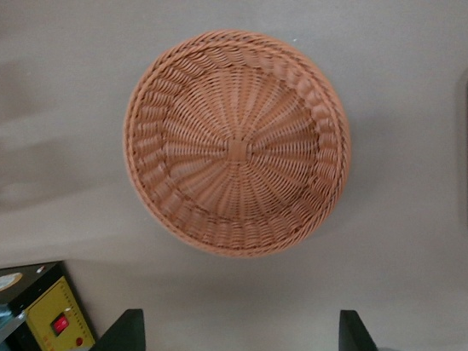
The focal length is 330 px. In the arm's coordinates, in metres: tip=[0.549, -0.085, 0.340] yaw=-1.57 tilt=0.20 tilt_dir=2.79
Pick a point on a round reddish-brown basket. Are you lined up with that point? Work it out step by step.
Round reddish-brown basket: at (237, 138)
Going straight down, the gripper lands at: (274, 166)
Offset right in the picture ≈ -0.052 m
Offset up in the picture ≈ 0.039 m
Picture right, in the arm's axes = (cos(yaw), sin(yaw)) = (cos(-1.57), sin(-1.57)) = (0.001, -1.000)
Picture up, in the arm's axes = (-sin(yaw), cos(yaw)) = (1.000, 0.001)
Move = offset right · picture right + offset up · picture up = -0.052 · (0.001, -1.000) + 0.039 · (1.000, 0.001) = (0.039, 0.052) m
Target = tip + move = (0.549, -0.085) + (0.039, 0.052) = (0.588, -0.033) m
Length of the move = √(0.039² + 0.052²) = 0.065 m
Lined up (within 0.02 m)? 0.065 ≥ 0.02, so no
